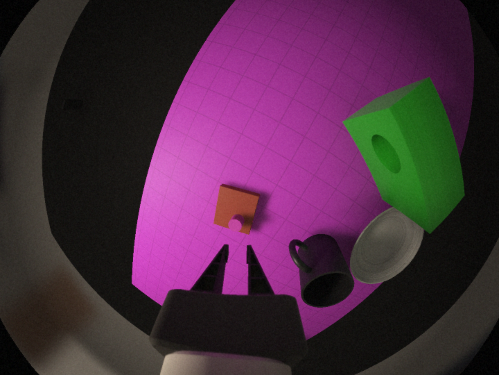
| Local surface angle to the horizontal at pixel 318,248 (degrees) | 90° |
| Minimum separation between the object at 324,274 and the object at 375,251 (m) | 0.014 m |
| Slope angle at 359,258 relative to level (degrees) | 32° |
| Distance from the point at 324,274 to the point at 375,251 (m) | 0.165 m |
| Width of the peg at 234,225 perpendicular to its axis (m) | 0.021 m |
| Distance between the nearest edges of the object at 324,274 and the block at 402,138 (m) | 0.110 m |
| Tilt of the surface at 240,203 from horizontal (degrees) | 0° |
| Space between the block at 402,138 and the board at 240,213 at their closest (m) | 0.169 m |
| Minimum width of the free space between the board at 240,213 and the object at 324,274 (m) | 0.067 m |
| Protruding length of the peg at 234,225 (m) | 0.020 m |
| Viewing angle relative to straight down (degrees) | 18° |
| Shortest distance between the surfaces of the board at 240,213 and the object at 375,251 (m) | 0.171 m |
